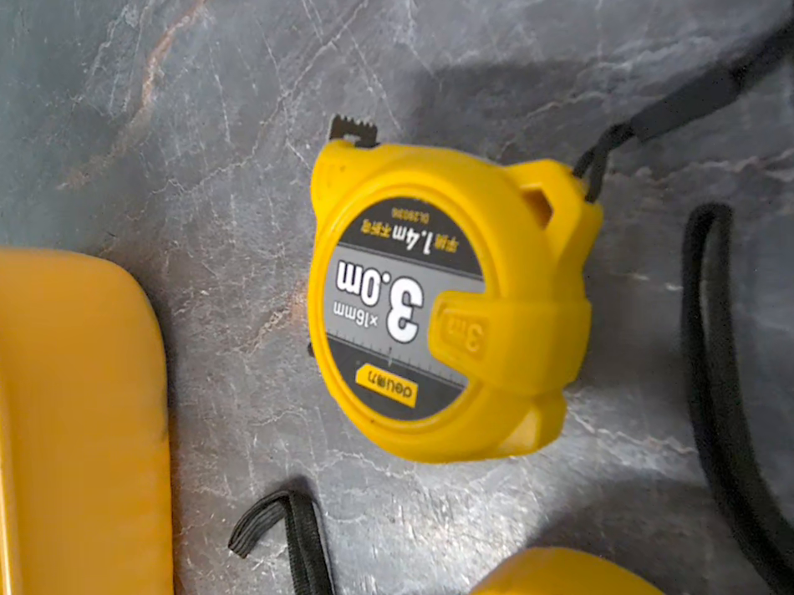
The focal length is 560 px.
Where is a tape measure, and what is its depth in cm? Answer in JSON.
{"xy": [445, 300], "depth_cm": 10.2}
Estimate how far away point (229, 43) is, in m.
0.183
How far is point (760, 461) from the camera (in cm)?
10.1
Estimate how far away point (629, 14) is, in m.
0.107
